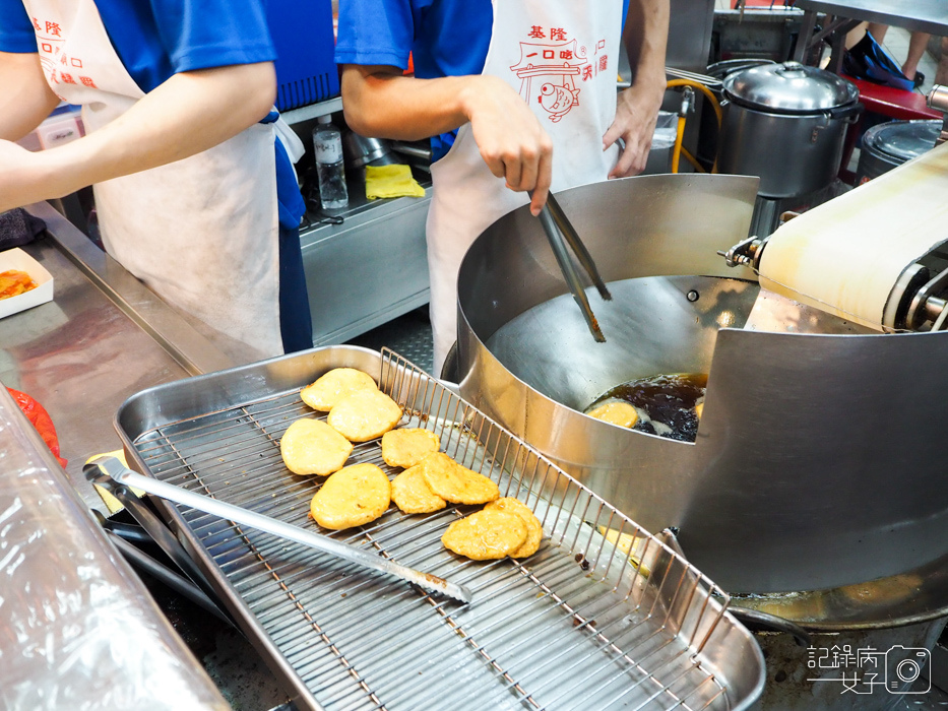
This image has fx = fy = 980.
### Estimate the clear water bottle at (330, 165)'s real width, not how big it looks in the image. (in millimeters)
Approximately 58 millimeters.

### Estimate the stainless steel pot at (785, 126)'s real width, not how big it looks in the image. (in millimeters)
Approximately 336 millimeters.

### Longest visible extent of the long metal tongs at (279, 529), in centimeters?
Somewhere around 39.0 centimeters.

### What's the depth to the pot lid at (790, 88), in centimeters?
206.2 centimeters or so.

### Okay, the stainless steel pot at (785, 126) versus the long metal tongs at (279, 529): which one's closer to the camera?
The long metal tongs is closer.

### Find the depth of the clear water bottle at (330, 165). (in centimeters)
Somewhere near 207.7 centimeters.

